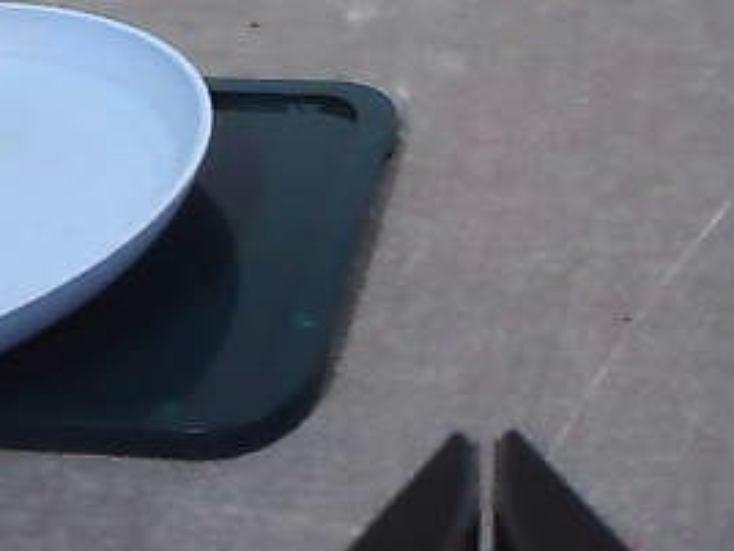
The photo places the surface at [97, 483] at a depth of two hundred ninety-two millimetres.
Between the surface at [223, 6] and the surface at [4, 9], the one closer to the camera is the surface at [4, 9].
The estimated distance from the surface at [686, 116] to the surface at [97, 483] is two hundred twenty-one millimetres.
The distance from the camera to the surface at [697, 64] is four hundred twenty-seven millimetres.
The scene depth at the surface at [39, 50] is four hundred fifteen millimetres.
